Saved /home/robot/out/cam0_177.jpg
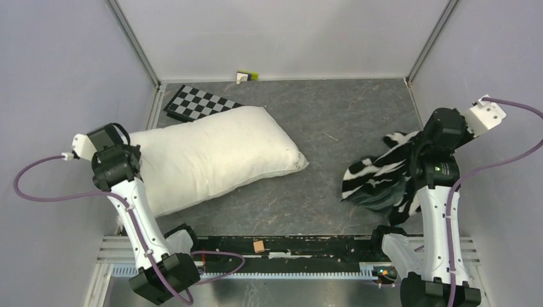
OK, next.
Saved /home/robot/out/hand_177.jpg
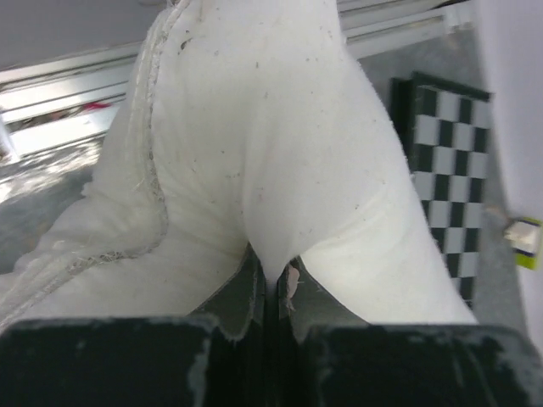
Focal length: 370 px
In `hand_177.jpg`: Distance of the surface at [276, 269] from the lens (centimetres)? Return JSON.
{"estimate_cm": 10.9}
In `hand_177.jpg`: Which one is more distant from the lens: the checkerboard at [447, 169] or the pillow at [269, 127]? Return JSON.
{"estimate": "checkerboard"}
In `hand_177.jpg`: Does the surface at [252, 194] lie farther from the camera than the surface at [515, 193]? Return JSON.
{"estimate": false}
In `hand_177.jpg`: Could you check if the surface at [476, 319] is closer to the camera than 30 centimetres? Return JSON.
{"estimate": false}
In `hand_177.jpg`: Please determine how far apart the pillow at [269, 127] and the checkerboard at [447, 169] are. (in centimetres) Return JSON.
{"estimate_cm": 42.7}
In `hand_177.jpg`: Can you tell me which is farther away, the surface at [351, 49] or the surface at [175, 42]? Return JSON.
{"estimate": "surface at [351, 49]"}
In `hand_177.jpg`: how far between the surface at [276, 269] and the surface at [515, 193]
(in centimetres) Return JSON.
{"estimate_cm": 65.1}
